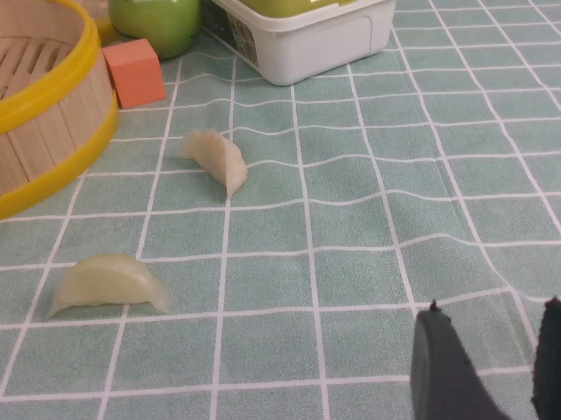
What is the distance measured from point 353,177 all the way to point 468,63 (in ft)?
0.573

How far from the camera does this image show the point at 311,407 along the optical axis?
229mm

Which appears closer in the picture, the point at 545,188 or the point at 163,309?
the point at 163,309

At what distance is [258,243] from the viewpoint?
304mm

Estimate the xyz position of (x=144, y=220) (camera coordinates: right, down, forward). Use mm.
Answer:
(-82, 6, 324)

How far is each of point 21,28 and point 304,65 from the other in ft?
0.746

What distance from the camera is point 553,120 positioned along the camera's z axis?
1.228 feet

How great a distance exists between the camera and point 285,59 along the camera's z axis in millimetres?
407

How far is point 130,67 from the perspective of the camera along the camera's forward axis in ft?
1.290

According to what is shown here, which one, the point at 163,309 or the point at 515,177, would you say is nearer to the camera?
the point at 163,309

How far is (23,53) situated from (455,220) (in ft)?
1.124

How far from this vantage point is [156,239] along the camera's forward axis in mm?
311

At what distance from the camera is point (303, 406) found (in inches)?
9.04

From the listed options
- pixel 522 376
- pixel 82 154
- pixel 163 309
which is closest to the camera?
pixel 522 376

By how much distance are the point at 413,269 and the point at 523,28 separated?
310 mm

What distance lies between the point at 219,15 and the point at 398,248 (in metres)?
0.266

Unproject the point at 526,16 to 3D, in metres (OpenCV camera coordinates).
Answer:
(0.225, -0.177, 0.498)

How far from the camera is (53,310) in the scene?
268 millimetres

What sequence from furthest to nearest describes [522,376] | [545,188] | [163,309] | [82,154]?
[82,154] → [545,188] → [163,309] → [522,376]

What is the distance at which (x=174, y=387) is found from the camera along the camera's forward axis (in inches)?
9.44

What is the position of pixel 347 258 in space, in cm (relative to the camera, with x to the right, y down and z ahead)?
(3.6, 2.6, 29.1)

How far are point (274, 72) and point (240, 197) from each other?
5.18 inches

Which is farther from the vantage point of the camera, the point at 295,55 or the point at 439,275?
the point at 295,55
